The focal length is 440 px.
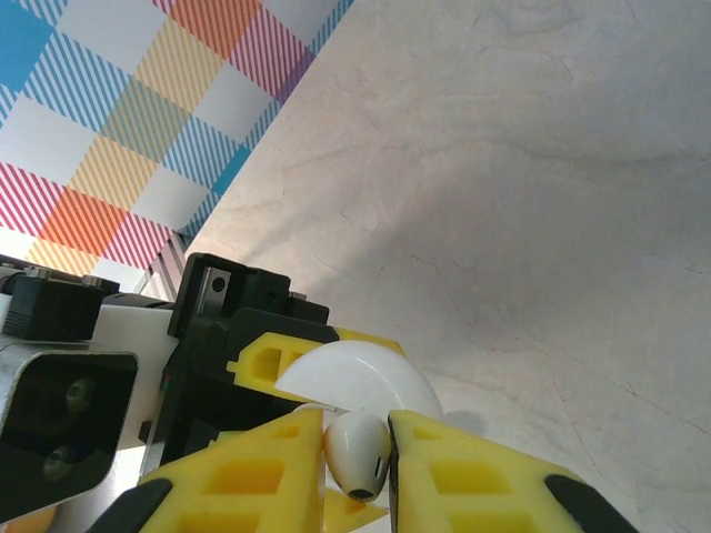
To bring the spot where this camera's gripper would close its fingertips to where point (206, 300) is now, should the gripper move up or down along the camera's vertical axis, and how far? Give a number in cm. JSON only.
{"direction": "up", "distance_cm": 2.3}

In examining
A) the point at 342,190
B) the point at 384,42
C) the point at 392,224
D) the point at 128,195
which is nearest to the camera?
the point at 392,224

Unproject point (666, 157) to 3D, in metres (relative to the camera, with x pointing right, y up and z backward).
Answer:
(0.206, 0.072, -0.281)

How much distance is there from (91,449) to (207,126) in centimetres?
58.6

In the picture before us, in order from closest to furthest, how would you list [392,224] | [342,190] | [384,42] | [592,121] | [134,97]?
[592,121] → [392,224] → [342,190] → [384,42] → [134,97]

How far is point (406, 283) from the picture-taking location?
0.381 meters

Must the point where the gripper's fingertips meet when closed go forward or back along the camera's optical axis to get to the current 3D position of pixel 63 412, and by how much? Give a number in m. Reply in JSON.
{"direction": "forward", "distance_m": 0.021}

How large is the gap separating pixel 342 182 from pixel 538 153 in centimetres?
20.6

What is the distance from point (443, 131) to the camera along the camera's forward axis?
407 mm

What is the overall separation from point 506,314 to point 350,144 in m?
0.267

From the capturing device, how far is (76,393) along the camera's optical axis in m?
0.116

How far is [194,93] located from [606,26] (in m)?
0.491

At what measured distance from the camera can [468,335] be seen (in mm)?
330

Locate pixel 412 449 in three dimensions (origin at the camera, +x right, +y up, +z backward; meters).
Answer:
(0.010, -0.030, -0.072)

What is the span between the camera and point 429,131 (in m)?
0.419

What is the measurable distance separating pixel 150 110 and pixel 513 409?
0.566m

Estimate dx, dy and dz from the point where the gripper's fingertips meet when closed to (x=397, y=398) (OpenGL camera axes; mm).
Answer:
(9, 5, -7)

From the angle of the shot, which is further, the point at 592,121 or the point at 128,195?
the point at 128,195

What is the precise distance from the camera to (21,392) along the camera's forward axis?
10.1 centimetres

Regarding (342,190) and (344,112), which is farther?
(344,112)

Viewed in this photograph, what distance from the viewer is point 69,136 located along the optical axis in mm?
550

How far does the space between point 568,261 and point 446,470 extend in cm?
27.0

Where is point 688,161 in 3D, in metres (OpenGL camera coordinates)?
(0.213, 0.067, -0.273)

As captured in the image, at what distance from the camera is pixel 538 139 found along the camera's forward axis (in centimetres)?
34.3

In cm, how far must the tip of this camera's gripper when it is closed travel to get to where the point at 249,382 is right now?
5.9

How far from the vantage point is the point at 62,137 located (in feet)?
1.797

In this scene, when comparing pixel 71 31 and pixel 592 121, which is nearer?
pixel 592 121
